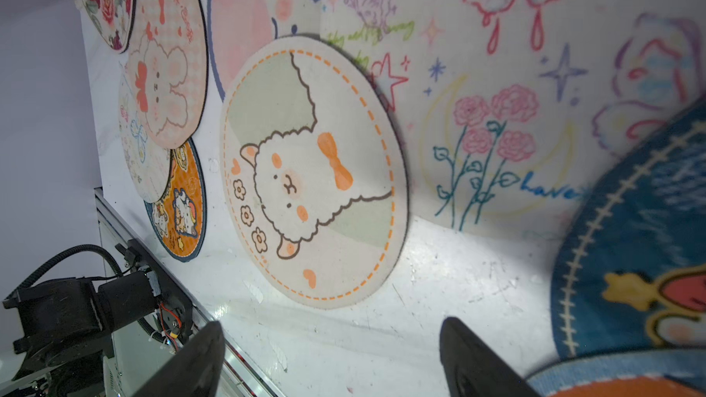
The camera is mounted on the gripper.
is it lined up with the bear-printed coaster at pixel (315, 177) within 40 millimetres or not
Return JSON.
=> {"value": true}
